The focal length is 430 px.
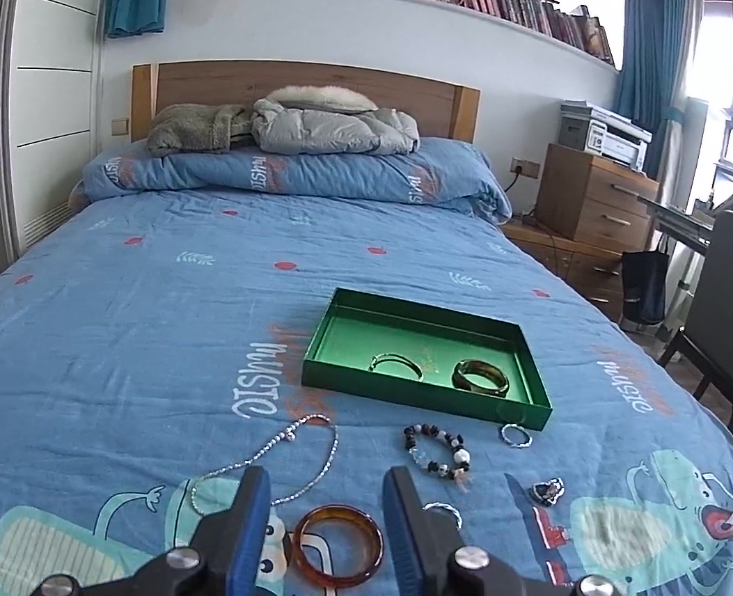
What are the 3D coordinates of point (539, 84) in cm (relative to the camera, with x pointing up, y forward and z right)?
(113.0, 189.7, 90.1)

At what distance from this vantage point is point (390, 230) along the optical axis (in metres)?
1.164

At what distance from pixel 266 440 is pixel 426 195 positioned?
127.8cm

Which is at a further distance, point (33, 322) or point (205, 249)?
point (205, 249)

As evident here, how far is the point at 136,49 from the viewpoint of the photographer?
1.543 m

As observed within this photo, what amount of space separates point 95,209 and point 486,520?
1347mm

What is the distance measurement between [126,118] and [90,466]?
1913mm

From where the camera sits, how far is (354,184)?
57.09 inches

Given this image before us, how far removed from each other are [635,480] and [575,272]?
5.509ft

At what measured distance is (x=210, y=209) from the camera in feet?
3.787

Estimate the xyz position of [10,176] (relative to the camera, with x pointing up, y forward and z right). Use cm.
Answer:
(48.3, 104.9, -118.6)

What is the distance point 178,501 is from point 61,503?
0.116 meters

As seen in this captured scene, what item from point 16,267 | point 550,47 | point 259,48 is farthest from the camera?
point 550,47

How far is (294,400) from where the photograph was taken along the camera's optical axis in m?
0.456

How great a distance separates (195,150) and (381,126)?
0.663 meters

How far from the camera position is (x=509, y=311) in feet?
2.641

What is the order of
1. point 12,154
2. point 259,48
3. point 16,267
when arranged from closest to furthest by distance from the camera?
point 16,267 < point 12,154 < point 259,48

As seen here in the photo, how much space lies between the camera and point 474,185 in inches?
61.05

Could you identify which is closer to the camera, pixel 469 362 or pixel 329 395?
pixel 329 395

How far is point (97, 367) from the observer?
45.5 centimetres

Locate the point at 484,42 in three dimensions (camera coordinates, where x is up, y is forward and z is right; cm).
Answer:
(127.7, 178.2, 59.9)

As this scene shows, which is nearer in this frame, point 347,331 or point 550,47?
point 347,331

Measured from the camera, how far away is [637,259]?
172.9 centimetres
